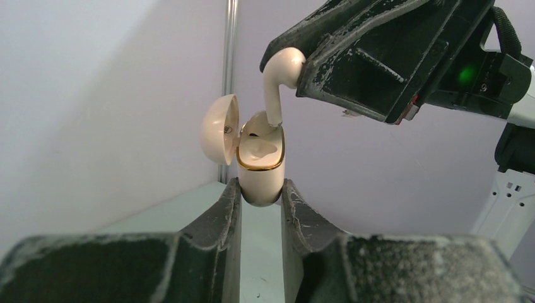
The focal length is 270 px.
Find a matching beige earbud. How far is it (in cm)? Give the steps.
Location: (277, 79)
Edges: (267, 118), (290, 47)
Size in pixels = √((290 - 267)² + (118 - 47)²) = 75 px
True size ≈ 3.1 cm
Distance = focal length × true size / size in pixels = 270 × 3.1 / 75 = 11.2 cm
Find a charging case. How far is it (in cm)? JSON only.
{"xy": [259, 170], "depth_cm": 11.9}
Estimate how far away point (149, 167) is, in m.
0.801
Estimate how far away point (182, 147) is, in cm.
89.2
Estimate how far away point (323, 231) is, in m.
0.078
